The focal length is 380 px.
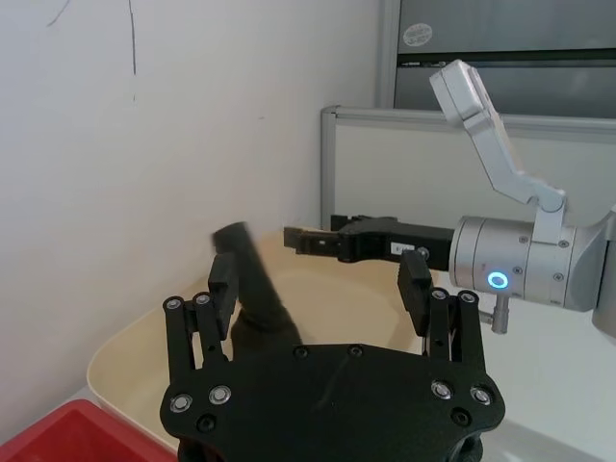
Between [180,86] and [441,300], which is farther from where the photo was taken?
[180,86]

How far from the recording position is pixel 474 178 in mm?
668

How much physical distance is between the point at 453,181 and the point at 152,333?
1.808 feet

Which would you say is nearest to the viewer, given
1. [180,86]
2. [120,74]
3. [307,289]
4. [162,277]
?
[120,74]

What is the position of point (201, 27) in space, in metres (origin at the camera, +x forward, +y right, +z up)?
(0.425, -0.119, 0.231)

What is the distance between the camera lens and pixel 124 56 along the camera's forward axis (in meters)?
0.357

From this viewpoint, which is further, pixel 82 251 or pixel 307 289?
pixel 307 289

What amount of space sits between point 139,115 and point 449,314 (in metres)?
0.368

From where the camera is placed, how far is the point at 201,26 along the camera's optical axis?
0.424m

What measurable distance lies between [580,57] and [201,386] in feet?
3.093

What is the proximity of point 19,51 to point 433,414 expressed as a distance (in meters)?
0.366

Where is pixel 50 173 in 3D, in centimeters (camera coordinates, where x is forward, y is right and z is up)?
(34.0, -23.2, 5.3)

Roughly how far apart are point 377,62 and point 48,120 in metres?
0.762

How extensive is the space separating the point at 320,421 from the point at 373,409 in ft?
0.047

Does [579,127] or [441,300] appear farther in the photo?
[579,127]

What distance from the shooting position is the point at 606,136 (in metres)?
0.559

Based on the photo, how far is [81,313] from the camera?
40.6 centimetres

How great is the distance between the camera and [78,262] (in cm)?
39.0

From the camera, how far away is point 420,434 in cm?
9.1

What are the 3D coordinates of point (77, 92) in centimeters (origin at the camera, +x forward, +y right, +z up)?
(33.1, -20.2, 12.3)

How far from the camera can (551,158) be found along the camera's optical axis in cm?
60.6

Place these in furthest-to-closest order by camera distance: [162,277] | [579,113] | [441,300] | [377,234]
[579,113] → [162,277] → [377,234] → [441,300]

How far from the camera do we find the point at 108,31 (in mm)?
337
